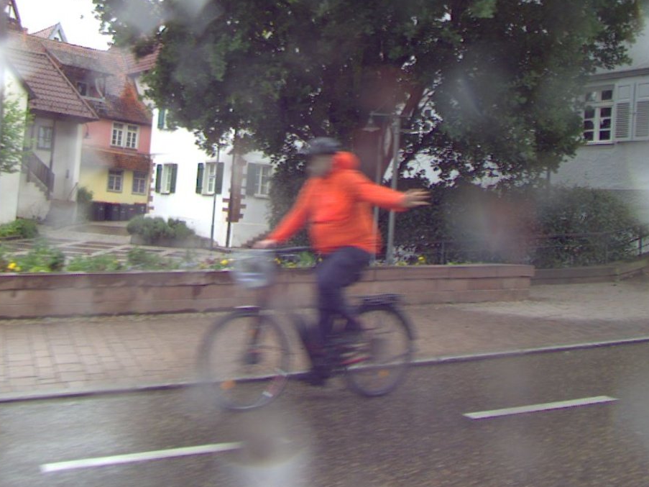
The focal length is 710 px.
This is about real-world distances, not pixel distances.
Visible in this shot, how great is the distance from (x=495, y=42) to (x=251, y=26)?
14.2 feet

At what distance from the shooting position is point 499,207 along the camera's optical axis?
14.3 m

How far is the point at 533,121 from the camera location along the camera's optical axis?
14.1m

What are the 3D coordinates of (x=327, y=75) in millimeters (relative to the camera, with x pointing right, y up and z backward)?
(32, 3186, -13978)

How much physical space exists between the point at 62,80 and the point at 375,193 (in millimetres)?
32108

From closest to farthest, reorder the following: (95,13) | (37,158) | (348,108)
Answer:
(95,13) < (348,108) < (37,158)

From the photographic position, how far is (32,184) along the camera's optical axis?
107ft

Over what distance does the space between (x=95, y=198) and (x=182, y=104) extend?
991 inches

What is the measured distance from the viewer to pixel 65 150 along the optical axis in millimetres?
34519

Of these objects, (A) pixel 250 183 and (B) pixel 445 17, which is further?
(A) pixel 250 183

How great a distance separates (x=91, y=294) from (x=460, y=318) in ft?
14.1

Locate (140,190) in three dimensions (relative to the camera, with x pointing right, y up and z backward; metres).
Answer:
(-11.12, 3.01, -41.47)

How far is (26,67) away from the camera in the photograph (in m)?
32.5

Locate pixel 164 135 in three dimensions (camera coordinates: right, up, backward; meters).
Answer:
(-7.66, 4.90, -32.79)

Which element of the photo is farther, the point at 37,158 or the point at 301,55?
the point at 37,158

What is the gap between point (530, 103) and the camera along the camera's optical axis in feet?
40.8

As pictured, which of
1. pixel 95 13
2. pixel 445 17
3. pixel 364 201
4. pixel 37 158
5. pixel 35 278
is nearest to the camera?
pixel 364 201

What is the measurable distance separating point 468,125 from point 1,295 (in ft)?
24.4

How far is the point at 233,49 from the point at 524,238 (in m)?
6.53

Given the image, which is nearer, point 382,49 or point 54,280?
point 54,280

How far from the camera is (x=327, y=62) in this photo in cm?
1412

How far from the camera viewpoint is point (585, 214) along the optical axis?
14.4 metres

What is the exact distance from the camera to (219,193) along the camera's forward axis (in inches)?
1151
